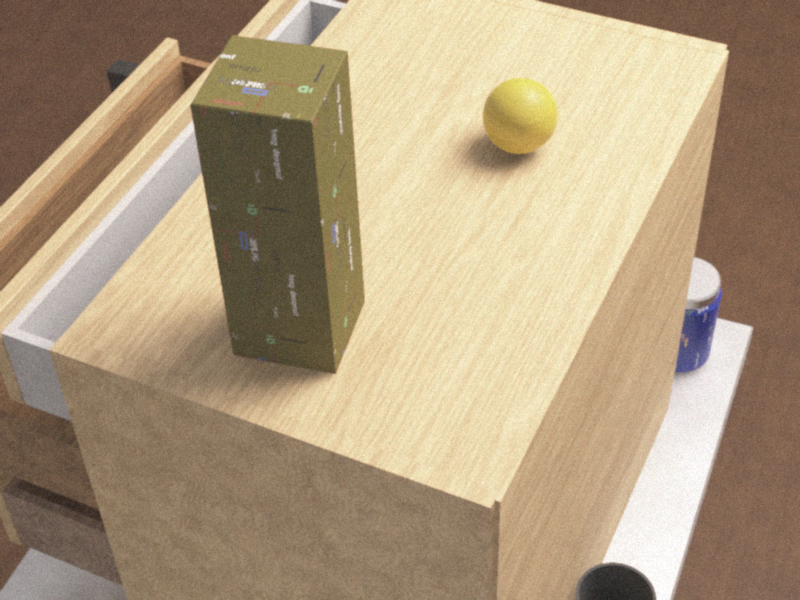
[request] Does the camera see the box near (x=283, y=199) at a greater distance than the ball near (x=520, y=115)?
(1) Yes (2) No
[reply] 2
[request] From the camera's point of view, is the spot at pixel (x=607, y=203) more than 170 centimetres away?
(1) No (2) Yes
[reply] 1
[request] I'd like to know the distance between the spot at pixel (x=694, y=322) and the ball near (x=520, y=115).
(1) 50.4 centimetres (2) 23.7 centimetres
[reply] 1
